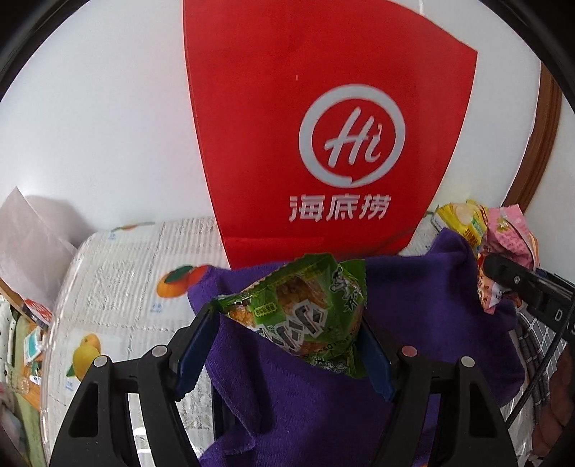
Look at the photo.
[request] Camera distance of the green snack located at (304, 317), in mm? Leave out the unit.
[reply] 81
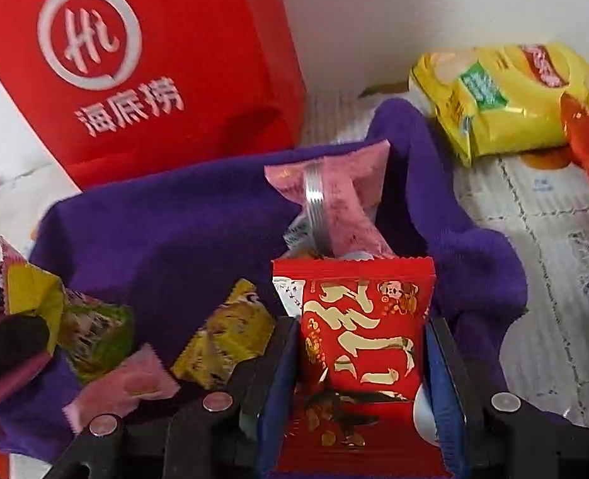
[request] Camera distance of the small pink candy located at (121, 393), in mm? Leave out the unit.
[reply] 188
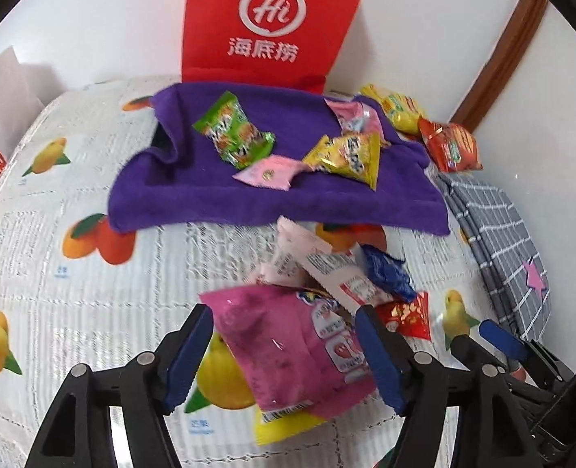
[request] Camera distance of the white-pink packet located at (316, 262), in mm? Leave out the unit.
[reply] 184
